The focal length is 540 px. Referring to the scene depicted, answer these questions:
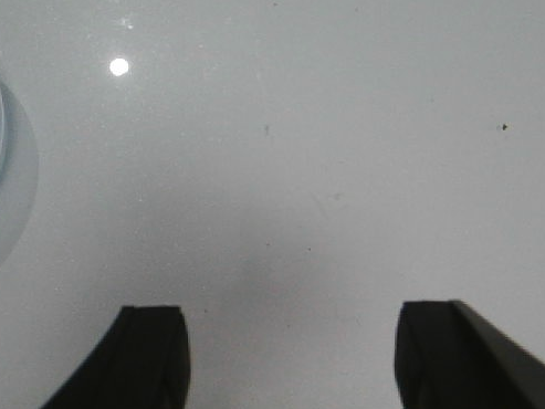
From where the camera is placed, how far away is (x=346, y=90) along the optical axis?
1.165 ft

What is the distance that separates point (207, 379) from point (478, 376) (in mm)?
243

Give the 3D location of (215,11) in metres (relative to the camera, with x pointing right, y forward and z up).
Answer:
(-0.039, 0.372, 0.132)

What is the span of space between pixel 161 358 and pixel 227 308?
0.759 ft

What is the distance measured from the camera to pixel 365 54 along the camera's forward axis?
0.36 metres

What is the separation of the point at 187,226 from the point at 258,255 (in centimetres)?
4.7

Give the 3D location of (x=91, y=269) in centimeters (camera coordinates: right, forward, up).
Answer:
(-10.8, 32.7, -3.8)

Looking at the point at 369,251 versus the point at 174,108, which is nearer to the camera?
the point at 369,251

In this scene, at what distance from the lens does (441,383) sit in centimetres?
8.8

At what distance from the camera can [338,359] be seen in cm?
31.1

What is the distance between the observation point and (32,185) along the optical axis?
342 millimetres

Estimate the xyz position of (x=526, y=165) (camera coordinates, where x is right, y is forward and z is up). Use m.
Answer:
(0.159, 0.339, 0.025)

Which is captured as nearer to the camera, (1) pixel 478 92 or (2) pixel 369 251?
(2) pixel 369 251

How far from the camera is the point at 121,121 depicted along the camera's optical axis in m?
0.35

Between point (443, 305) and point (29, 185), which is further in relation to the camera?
point (29, 185)

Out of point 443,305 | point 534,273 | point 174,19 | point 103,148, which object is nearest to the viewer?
point 443,305

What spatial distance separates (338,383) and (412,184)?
0.417ft

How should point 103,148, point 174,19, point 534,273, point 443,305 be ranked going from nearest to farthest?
point 443,305 → point 534,273 → point 103,148 → point 174,19

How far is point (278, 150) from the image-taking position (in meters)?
0.34

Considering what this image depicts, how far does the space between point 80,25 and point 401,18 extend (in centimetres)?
21.8

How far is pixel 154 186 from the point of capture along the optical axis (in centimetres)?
34.0

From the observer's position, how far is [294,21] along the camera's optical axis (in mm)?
369

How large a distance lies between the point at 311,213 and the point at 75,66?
18.4cm
